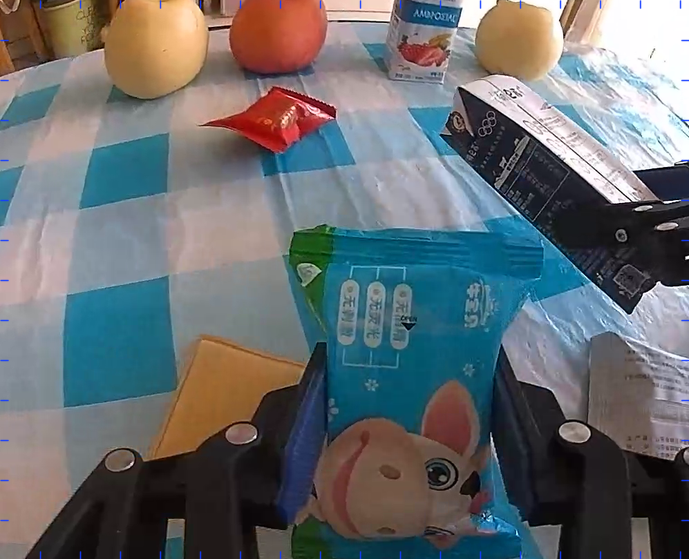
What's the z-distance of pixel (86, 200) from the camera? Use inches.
8.2
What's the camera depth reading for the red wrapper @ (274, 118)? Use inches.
8.5
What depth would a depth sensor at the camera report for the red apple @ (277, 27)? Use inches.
10.1
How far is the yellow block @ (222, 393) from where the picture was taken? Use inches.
5.9
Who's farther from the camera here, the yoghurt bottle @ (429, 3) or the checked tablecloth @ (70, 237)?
yoghurt bottle
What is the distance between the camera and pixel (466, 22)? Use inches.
51.8
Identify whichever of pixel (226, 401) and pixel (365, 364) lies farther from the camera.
pixel (226, 401)
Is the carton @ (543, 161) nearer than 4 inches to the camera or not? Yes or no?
no
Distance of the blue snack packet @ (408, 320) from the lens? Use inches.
4.2
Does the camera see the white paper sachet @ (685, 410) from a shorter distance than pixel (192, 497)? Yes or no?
no
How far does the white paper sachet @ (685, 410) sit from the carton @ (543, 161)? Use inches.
5.3
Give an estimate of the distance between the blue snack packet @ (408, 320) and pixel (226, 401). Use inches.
3.2
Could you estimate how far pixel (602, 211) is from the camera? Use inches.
5.4
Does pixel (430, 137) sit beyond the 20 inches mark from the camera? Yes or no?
no
